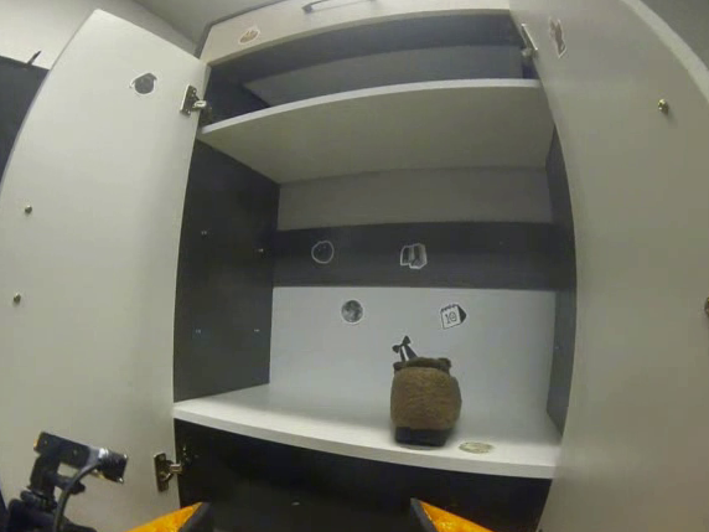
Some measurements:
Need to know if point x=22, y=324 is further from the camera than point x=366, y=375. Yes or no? No.
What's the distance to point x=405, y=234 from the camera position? ~67.3 cm.
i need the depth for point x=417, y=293 ~64.6 cm.
